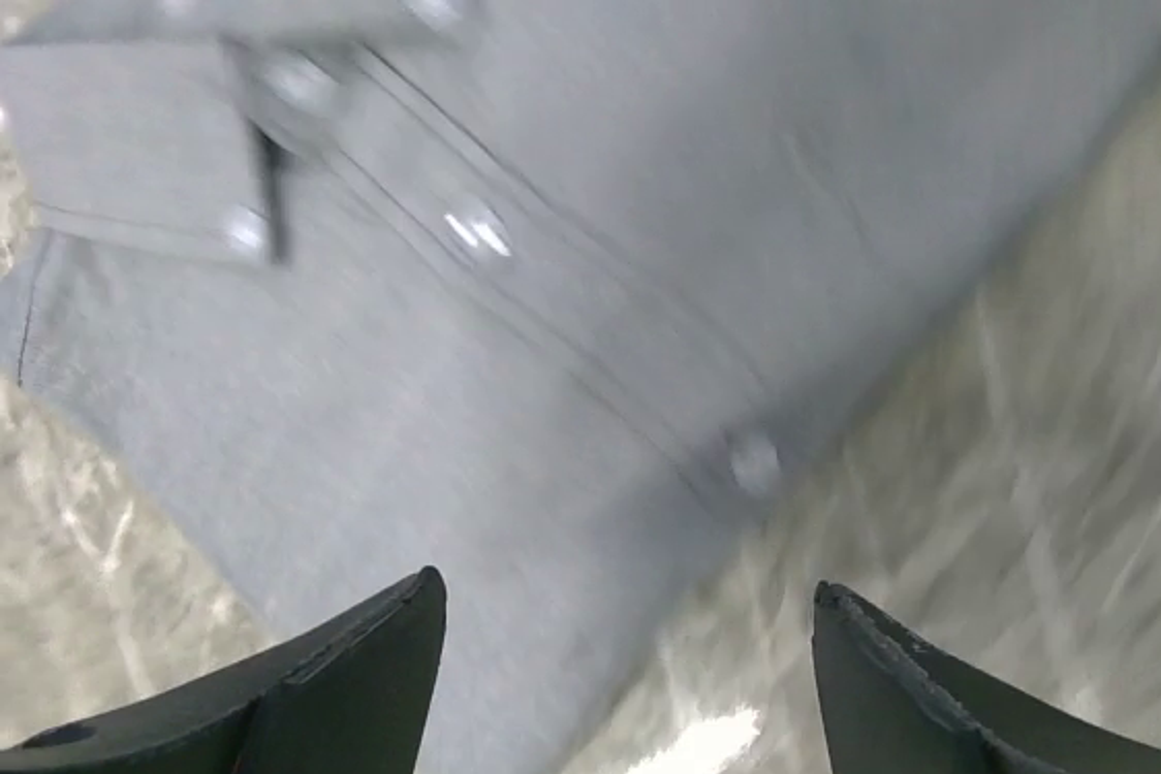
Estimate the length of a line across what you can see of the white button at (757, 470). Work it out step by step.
Real span ≈ 1.5 cm
Endpoints: (757, 434), (757, 496)
Span in pixels = 496 − 434 = 62 px
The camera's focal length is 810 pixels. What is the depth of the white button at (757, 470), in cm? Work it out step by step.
Depth = focal length × real span ÷ span in pixels = 810 × 1.5 ÷ 62 = 19.6 cm
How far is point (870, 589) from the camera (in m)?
0.221
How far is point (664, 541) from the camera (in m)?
0.204
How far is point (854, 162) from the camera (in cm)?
19.1
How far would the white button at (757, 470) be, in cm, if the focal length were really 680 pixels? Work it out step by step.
Depth = focal length × real span ÷ span in pixels = 680 × 1.5 ÷ 62 = 16.5 cm
